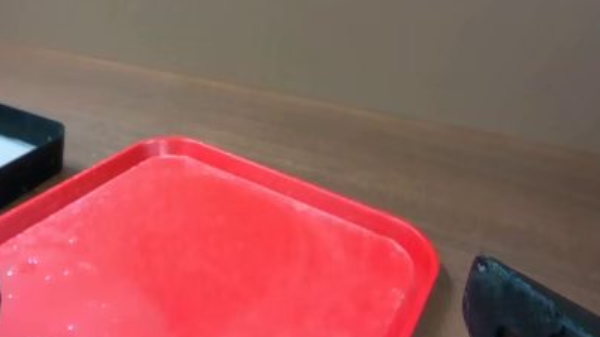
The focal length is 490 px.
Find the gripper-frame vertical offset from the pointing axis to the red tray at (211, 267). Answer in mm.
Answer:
Down: 195 millimeters.
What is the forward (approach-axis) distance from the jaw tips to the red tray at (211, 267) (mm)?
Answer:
Approximately 208 millimeters.
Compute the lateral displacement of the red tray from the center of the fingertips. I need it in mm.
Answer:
Left: 17 millimeters.
